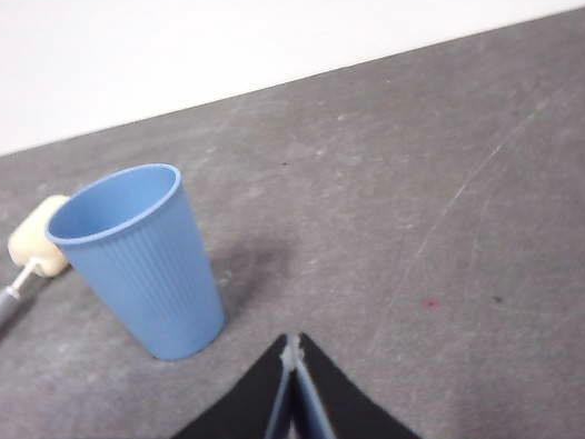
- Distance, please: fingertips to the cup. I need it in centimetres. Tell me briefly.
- 16.2cm in a straight line.
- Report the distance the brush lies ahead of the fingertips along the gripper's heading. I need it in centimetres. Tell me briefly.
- 26.6cm more.
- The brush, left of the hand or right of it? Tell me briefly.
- Left!
